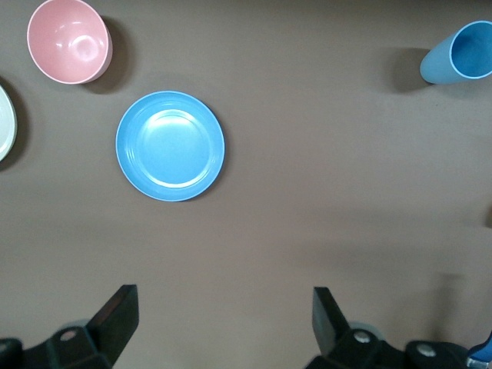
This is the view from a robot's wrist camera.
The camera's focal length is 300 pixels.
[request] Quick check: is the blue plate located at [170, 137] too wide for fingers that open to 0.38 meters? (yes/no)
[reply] No.
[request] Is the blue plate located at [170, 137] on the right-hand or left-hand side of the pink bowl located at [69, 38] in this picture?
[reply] Right.
